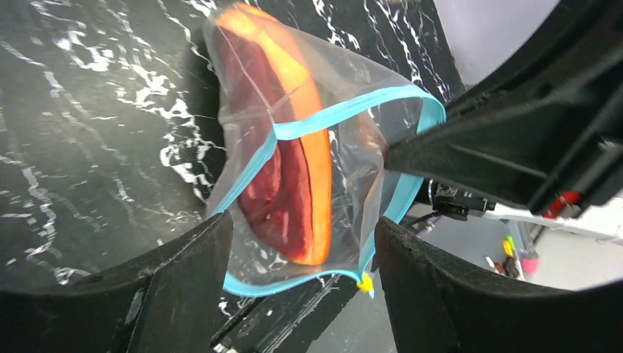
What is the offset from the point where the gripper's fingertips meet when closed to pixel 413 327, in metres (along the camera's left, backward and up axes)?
(-0.033, 0.058, -0.024)

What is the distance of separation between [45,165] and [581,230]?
23.07 inches

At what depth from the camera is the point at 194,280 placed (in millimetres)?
100

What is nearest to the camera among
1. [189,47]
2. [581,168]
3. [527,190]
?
[581,168]

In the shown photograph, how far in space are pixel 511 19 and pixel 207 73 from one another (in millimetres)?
523

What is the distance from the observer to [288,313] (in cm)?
44.6

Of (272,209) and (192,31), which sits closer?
(272,209)

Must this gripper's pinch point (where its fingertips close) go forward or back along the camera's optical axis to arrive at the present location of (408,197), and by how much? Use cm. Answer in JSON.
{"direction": "forward", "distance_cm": 4.7}

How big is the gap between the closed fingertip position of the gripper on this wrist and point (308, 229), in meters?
0.117

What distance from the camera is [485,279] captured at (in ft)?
0.235

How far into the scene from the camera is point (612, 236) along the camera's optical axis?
36.3 centimetres

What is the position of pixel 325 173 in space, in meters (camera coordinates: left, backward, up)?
(-0.016, -0.255, 0.005)

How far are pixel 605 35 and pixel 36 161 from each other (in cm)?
39.7

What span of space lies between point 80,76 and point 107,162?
0.083 m

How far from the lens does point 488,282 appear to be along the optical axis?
0.227 ft

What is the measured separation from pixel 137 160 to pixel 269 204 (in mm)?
153

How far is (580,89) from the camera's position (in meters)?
0.130

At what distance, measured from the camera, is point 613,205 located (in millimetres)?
362

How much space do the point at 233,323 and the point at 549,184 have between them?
1.221ft

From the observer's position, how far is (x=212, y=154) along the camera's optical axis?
14.62 inches

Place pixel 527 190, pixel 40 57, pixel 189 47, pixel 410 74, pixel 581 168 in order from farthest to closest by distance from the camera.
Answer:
pixel 410 74 → pixel 189 47 → pixel 40 57 → pixel 527 190 → pixel 581 168

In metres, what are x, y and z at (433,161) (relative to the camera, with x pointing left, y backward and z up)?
(-0.070, -0.175, 0.010)

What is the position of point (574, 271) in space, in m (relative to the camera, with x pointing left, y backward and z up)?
(-1.931, -2.250, -0.656)

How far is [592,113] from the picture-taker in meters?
0.135

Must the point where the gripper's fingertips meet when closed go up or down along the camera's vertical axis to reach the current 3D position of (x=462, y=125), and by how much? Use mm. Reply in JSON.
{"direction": "up", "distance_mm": 46}

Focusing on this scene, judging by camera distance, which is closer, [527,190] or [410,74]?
[527,190]

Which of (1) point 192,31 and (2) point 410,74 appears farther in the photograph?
(2) point 410,74
